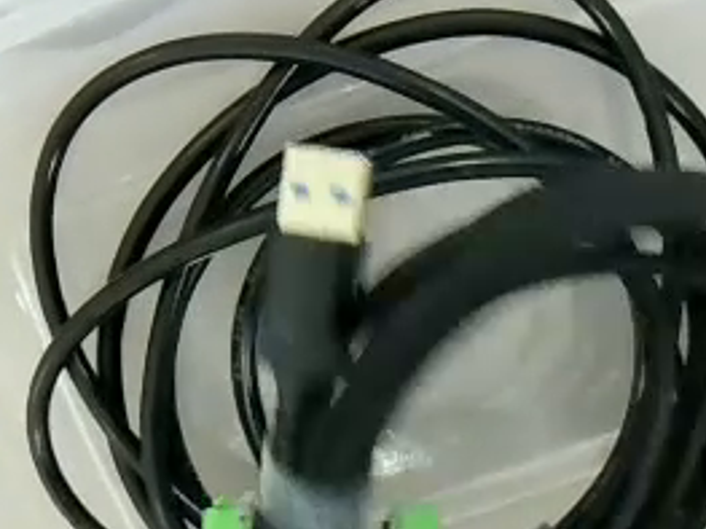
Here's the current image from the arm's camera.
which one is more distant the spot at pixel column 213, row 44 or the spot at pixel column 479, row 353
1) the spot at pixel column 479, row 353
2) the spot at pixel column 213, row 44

1

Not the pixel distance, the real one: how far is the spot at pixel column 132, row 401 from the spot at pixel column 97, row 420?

0.012 metres

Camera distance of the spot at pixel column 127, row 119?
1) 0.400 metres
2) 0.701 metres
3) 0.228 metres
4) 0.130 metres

3

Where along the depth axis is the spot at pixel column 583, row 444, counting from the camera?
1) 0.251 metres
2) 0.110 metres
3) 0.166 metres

1

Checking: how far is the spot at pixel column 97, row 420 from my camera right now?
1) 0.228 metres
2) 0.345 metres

1

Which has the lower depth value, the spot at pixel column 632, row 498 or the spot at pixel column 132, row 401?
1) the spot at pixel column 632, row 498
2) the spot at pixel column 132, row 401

1

